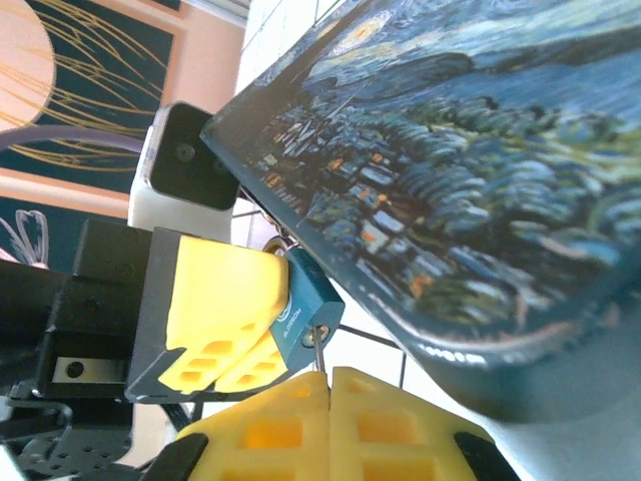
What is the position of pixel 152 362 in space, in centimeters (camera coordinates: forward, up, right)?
(11.9, -3.5, -5.1)

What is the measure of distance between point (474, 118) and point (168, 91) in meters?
0.759

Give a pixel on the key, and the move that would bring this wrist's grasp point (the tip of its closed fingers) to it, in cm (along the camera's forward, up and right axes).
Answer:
(318,351), offset (1.8, 0.4, -0.2)

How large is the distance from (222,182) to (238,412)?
13.7 centimetres

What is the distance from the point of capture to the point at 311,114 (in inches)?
4.17

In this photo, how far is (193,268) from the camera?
11.5cm

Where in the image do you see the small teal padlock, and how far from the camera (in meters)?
(305,310), 0.106 meters

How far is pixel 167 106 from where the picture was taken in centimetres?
17.2

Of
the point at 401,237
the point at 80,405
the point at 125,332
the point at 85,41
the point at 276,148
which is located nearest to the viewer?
the point at 401,237

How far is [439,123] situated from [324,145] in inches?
1.16

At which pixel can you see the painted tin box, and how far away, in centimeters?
(471,170), 6.1 centimeters

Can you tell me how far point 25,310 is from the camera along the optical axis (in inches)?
7.58

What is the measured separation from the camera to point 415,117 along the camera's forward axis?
7.8 centimetres

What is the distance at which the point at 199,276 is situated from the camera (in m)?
0.114

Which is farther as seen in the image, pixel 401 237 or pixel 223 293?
pixel 223 293

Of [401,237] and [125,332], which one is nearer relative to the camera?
[401,237]

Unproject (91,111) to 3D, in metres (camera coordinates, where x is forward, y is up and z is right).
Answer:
(0.657, 0.223, -0.383)

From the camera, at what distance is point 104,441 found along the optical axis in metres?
0.239

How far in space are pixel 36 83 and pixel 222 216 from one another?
24.94 inches

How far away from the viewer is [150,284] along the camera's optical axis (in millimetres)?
135
